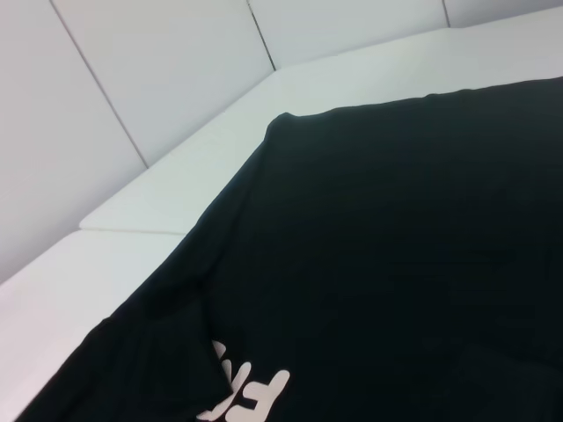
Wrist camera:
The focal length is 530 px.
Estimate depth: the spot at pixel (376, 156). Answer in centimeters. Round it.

61cm

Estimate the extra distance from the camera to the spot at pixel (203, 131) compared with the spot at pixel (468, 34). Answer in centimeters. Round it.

16cm

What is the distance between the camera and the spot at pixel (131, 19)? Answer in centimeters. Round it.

92cm

